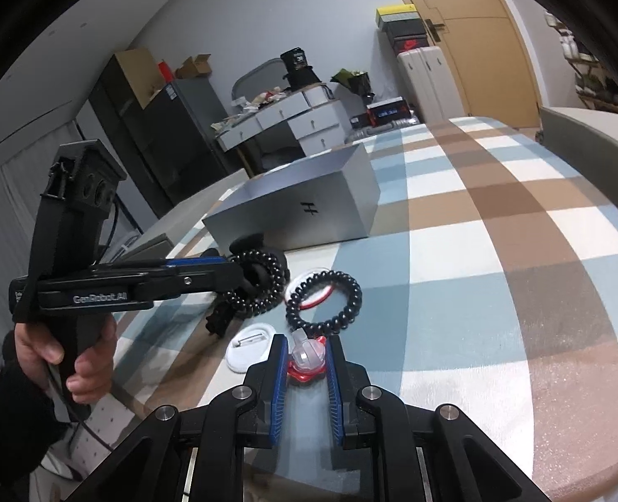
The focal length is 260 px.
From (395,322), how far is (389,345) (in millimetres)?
16

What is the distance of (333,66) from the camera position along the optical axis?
168.8cm

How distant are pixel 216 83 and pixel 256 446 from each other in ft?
8.900

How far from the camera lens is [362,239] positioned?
0.738ft

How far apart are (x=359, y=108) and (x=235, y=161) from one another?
114.0cm

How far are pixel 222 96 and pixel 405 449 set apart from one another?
105.63 inches

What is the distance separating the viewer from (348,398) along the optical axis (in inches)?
2.92

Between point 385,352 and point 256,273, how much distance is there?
0.395 feet

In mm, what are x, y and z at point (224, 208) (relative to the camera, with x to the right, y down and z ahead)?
(-108, -55, 313)

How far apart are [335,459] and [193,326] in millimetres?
193

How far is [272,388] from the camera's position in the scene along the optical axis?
79 mm

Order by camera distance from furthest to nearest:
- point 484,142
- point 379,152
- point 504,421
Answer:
point 379,152 > point 484,142 > point 504,421

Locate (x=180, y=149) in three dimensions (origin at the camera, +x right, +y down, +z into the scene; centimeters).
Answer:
(-114.9, -94.8, 197.8)

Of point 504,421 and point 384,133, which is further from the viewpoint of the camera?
point 384,133

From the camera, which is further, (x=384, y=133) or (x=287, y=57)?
(x=287, y=57)

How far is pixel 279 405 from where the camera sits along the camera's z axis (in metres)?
0.076

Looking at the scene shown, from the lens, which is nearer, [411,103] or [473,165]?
[473,165]

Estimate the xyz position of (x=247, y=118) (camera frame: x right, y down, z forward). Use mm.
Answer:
(-454, -1018, 1717)

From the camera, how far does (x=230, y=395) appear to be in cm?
7.1

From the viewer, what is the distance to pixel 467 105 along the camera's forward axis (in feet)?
5.068

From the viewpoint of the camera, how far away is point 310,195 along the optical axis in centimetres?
21.5

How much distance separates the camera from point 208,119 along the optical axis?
6.297ft

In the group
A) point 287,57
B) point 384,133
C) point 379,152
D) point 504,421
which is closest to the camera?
point 504,421
